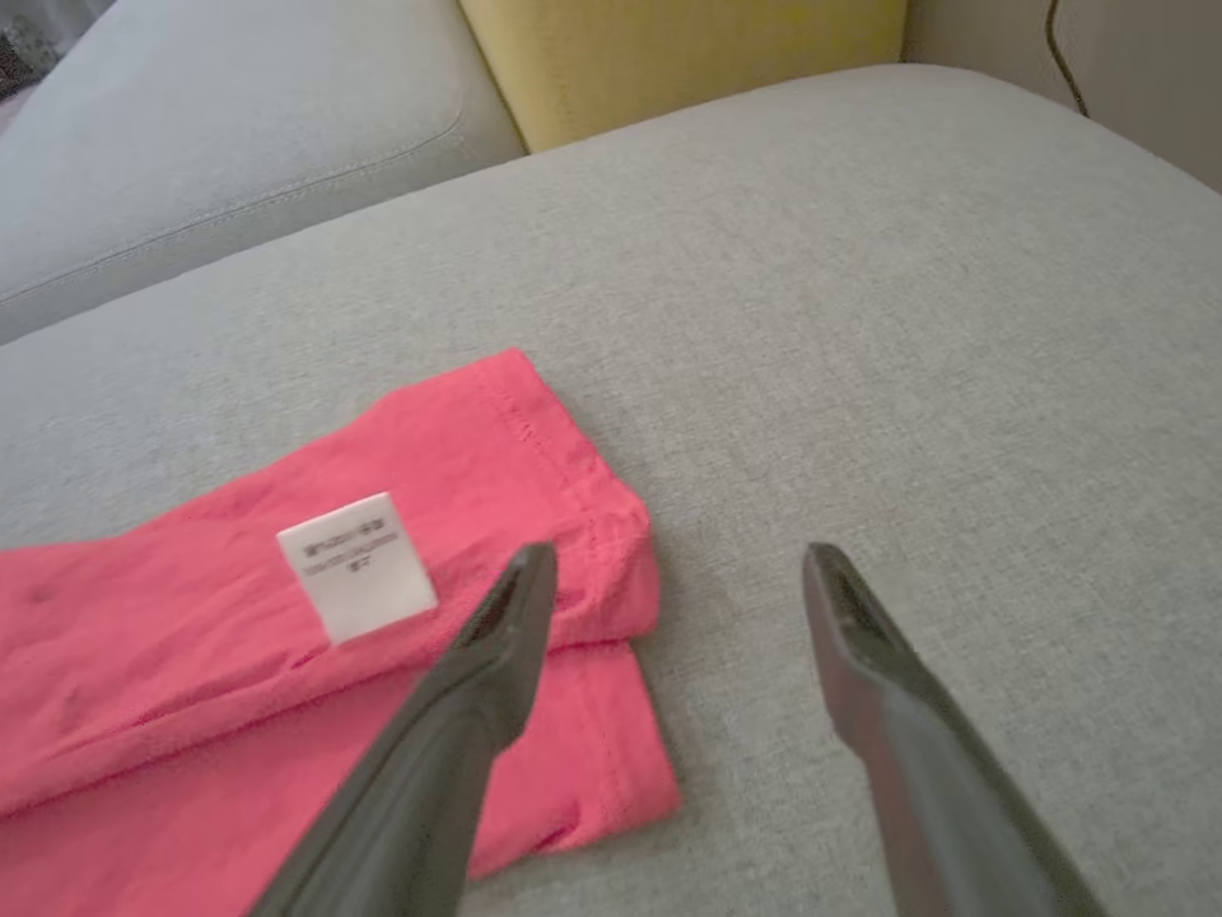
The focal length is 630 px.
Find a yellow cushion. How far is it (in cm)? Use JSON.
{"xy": [598, 61], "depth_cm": 43.3}
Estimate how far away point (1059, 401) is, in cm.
20.4
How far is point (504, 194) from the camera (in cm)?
32.7
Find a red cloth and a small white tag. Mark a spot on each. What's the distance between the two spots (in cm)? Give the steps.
Red cloth: at (117, 715), depth ≈ 15.4 cm
Small white tag: at (349, 549), depth ≈ 15.1 cm
Gap in the image plane ≈ 7.5 cm
Depth gap = 15.4 - 15.1 = 0.3 cm
Distance = √(gap in the image plane² + depth gap²) = √(7.5² + 0.3²) = 7.5 cm
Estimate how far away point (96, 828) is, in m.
0.153
